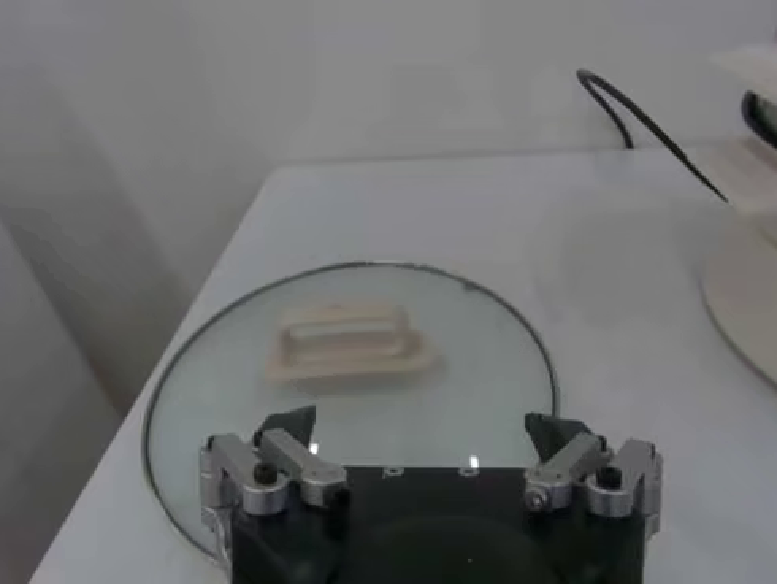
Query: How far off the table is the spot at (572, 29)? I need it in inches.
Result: 5.5 inches
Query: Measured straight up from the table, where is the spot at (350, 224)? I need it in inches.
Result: 0.0 inches
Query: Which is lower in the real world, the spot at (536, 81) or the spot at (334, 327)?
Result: The spot at (334, 327)
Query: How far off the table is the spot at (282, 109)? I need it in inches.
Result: 2.8 inches
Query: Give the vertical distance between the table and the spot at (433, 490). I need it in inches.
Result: 6.1 inches
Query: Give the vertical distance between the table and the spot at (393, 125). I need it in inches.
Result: 1.8 inches
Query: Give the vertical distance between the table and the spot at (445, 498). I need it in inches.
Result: 6.2 inches
